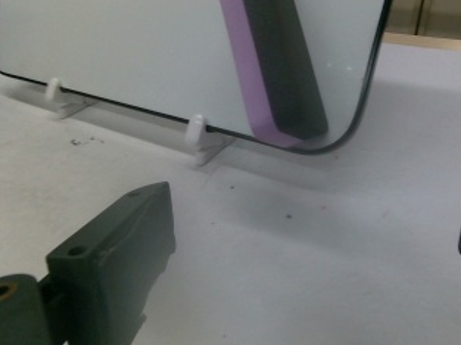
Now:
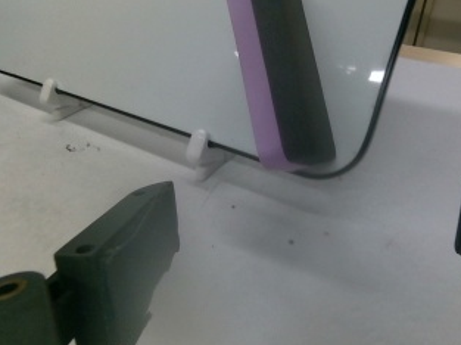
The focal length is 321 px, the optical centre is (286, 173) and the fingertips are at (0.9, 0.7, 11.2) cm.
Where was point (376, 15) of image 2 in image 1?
out of view
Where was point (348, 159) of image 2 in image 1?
[340, 133]
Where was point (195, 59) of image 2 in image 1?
[190, 48]
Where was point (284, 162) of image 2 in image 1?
[276, 133]
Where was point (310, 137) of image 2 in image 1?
[299, 108]
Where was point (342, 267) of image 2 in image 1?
[339, 237]
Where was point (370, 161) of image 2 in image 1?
[364, 139]
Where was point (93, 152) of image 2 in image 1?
[97, 145]
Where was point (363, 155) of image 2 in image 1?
[355, 129]
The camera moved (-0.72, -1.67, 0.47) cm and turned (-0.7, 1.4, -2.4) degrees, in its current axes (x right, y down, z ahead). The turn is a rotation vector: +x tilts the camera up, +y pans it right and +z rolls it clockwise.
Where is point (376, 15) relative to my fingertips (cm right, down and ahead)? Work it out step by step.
Same point in image 1: out of view, so can't triangulate
Estimated depth ≈ 18.0 cm
Right of the camera = (x - centre x) · depth / focal length = (376 - 286) · 18.0 / 321 = 5.0 cm
Down from the camera = (y - centre y) · depth / focal length = (15 - 173) · 18.0 / 321 = -8.9 cm
From the fingertips = (right, down, depth) - fingertips = (5.0, -8.9, 18.0) - (0.9, 0.7, 11.2) = (4.1, -9.6, 6.8) cm
Between the fingers? no
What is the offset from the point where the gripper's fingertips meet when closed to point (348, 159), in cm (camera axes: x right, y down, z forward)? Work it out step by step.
Same point in image 1: (340, 133)
Lens distortion: small
Corrected for the turn = (340, 133) rotated by (0.7, -1.4, 2.4) degrees = (334, 131)
Shift in y = 131 - 159 = -28 px
Pixels from centre = 131 - 173 = -42 px
Depth = (focal length · move down - pixels from centre · move ahead) / shift = (321 · (-1.67) - (-42) · 0.47) / (-28) = (-536.07 - (-19.74)) / (-28) = -516.33 / (-28) = 18.4 cm
Right of the camera = (x - centre x) · depth / focal length = (348 - 286) · 18.4 / 321 = 3.6 cm
Down from the camera = (y - centre y) · depth / focal length = (159 - 173) · 18.4 / 321 = -0.8 cm
From the fingertips = (right, down, depth) - fingertips = (3.6, -0.8, 18.4) - (0.9, 0.7, 11.2) = (2.7, -1.5, 7.2) cm
Between the fingers? no
